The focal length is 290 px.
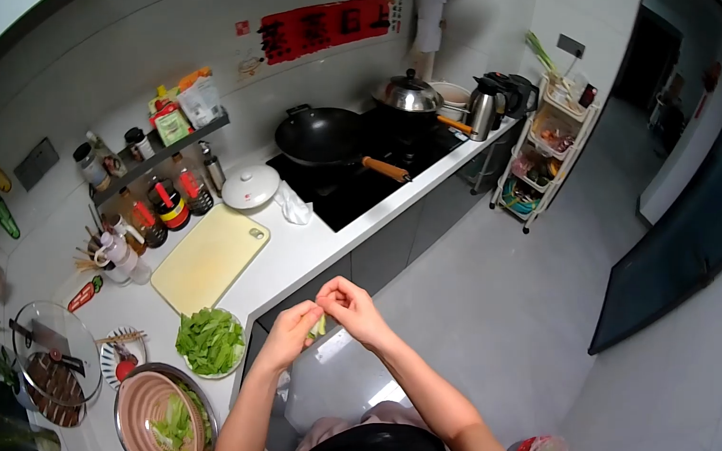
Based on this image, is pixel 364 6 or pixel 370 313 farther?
pixel 364 6

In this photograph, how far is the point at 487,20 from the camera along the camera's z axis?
1055 mm

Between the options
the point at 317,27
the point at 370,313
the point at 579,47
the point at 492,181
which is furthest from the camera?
the point at 492,181

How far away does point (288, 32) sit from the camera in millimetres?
812

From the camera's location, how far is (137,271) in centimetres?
75.8

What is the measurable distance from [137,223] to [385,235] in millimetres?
896

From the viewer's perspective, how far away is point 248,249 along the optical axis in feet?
2.767

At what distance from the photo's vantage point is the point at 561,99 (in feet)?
3.980

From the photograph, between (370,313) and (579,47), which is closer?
(370,313)

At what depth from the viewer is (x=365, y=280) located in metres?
1.288

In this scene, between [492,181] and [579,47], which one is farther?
[492,181]

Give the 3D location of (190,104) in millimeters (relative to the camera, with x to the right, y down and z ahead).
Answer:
(-471, -333, 657)

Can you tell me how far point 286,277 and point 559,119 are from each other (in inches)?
68.21

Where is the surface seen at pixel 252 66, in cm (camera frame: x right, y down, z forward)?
(-35.4, -51.7, 80.5)

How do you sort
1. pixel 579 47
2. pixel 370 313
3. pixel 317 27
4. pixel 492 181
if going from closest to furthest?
1. pixel 370 313
2. pixel 317 27
3. pixel 579 47
4. pixel 492 181

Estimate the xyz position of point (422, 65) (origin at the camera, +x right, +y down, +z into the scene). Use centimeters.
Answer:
(31.5, -81.6, 130.7)

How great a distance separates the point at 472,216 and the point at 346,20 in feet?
4.789

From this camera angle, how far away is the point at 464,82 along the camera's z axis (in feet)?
4.494

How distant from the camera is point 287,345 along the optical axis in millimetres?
385

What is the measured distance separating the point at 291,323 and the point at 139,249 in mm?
822

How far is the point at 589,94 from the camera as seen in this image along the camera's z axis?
1174mm

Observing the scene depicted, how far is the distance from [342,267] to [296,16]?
89.3 centimetres

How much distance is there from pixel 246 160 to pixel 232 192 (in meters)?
0.258
